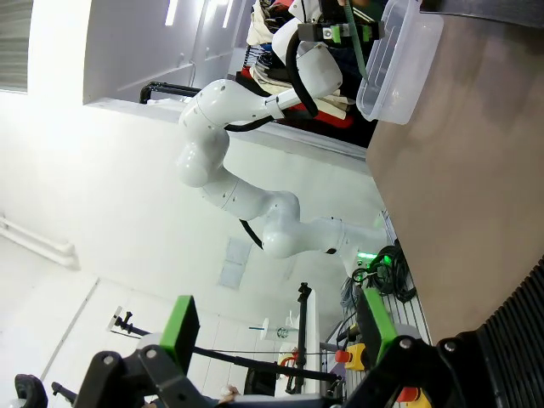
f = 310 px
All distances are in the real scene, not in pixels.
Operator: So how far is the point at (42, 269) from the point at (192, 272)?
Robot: About 1.82 m
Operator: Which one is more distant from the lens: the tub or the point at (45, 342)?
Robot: The point at (45, 342)
